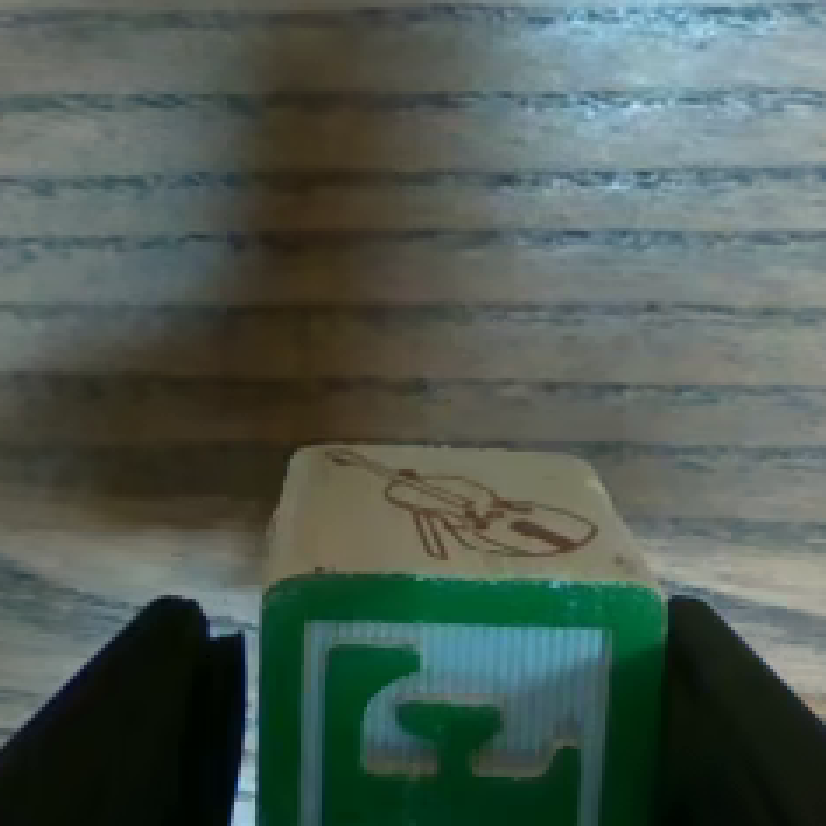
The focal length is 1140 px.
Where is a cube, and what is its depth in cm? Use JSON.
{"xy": [460, 596], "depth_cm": 8.0}
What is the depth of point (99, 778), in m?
0.071
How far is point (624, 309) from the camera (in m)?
0.111
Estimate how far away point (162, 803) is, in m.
0.083
